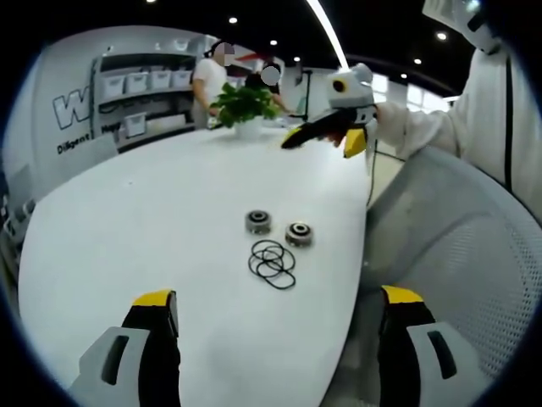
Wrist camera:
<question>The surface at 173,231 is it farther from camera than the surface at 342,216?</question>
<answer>No.</answer>
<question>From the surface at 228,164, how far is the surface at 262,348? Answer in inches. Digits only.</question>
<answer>19.6</answer>
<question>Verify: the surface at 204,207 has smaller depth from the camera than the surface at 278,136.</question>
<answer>Yes.</answer>
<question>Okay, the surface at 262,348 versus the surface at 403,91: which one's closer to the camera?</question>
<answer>surface at 262,348</answer>
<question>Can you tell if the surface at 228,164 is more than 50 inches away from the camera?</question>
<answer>No.</answer>
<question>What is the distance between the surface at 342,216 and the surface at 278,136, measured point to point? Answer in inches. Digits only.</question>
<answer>32.7</answer>
